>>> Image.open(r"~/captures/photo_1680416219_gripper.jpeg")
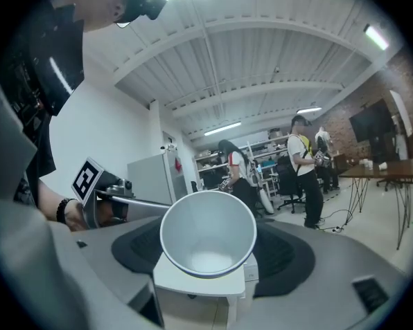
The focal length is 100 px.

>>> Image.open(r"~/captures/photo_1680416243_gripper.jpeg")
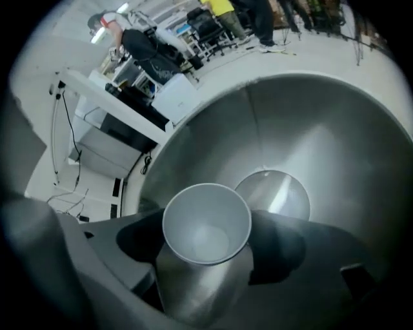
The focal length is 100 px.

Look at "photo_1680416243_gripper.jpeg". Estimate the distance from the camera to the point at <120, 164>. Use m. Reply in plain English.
Around 0.89 meters.

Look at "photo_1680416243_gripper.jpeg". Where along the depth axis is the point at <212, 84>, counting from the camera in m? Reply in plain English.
Roughly 0.77 meters from the viewpoint.

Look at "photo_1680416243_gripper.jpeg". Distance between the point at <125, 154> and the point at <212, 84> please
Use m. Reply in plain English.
Somewhere around 1.10 meters.

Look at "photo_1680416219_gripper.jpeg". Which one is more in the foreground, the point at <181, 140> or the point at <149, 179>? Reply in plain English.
The point at <149, 179>.

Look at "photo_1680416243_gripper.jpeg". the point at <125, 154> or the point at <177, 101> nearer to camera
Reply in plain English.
The point at <177, 101> is the nearer one.

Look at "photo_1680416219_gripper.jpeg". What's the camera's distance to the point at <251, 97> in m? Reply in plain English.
Its depth is about 2.39 meters.

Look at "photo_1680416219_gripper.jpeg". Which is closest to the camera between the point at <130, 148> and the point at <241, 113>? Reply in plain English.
The point at <130, 148> sits closer.

